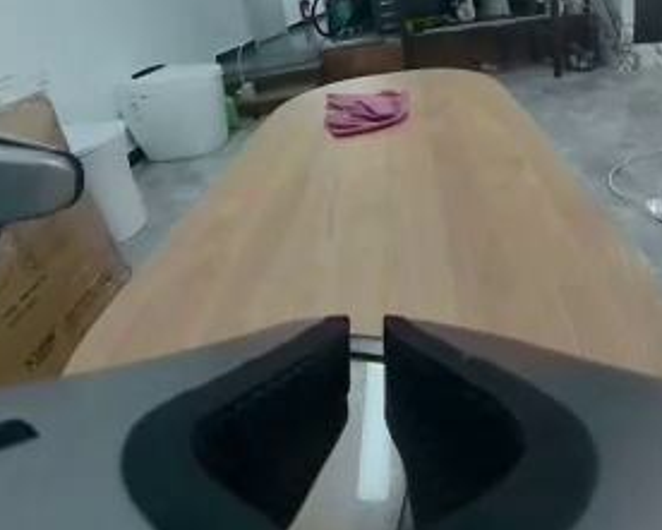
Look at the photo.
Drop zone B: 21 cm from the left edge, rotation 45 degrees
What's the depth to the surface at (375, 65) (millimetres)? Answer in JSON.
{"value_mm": 2263}

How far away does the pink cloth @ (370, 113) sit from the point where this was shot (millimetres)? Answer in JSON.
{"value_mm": 571}

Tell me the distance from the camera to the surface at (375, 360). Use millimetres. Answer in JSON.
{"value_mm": 259}

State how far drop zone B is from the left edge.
21 cm

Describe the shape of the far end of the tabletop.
The far end of the tabletop has rounded corners.

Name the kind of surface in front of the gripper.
A light wooden tabletop

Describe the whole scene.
A gripper with two dark fingers points along a long, light wooden tabletop with a crumpled pink cloth near its far end. White bins and a cardboard box stand to the left on a grey floor. Shelving with assorted items is in the background.

